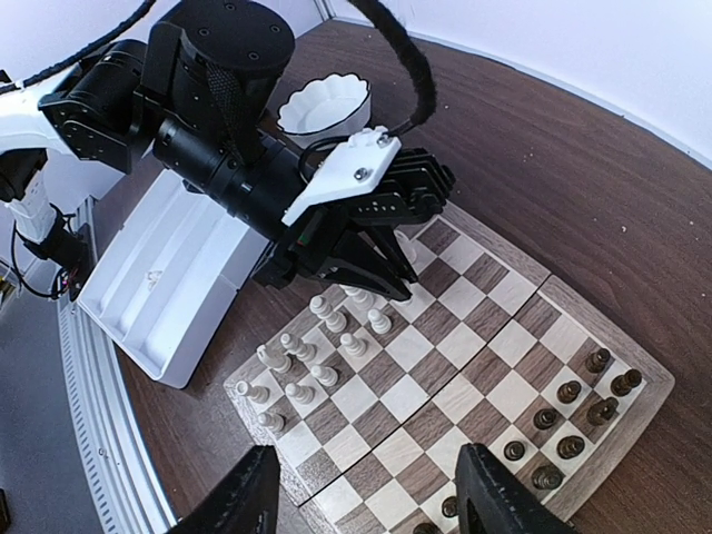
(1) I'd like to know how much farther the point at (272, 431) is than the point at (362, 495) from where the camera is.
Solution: 4.6 cm
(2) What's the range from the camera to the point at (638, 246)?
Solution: 29.9 cm
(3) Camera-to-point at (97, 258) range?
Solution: 57.2 cm
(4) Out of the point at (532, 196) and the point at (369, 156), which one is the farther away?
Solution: the point at (532, 196)
